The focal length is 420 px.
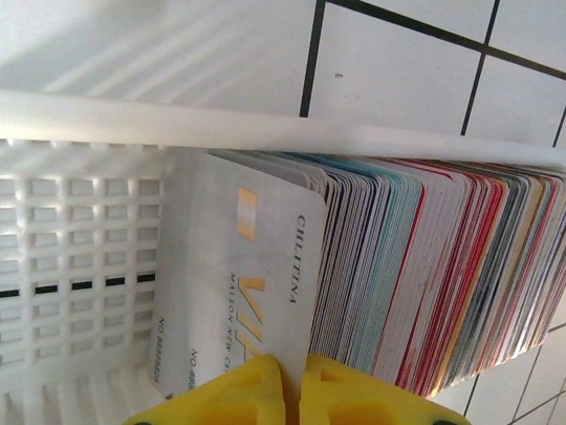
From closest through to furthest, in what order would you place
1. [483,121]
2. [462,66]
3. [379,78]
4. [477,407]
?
[379,78], [462,66], [483,121], [477,407]

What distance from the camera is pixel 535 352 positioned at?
1.197 ft

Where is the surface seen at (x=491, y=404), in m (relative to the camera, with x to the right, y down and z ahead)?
(0.177, 0.163, 0.345)

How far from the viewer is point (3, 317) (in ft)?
0.381

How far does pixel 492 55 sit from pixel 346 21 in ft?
0.310

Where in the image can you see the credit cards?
(449, 274)

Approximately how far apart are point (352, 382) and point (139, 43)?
0.103 metres

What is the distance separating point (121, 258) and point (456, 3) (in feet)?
0.557

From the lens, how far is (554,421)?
475mm

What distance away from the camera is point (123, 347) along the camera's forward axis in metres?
0.141

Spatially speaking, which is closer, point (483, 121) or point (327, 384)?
point (327, 384)

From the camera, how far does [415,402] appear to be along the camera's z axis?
0.067 m

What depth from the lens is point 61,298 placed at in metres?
0.123

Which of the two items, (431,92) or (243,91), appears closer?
(243,91)

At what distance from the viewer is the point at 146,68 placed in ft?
0.389

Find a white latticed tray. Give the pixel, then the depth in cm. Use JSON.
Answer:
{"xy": [50, 274], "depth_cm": 11.9}

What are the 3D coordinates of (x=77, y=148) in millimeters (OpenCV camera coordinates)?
(-55, -17, 111)

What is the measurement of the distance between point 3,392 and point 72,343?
2.3cm

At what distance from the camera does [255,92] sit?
140 millimetres
